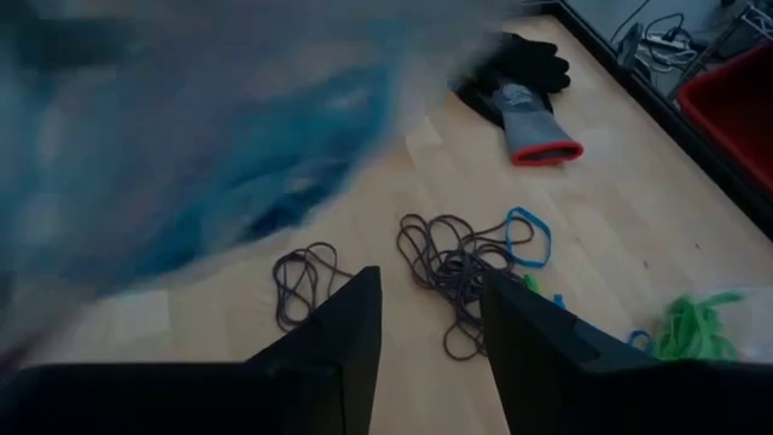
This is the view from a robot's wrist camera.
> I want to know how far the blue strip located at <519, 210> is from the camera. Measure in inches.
16.3 in, roughly.
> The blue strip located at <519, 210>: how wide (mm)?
I'd put it at 48 mm.
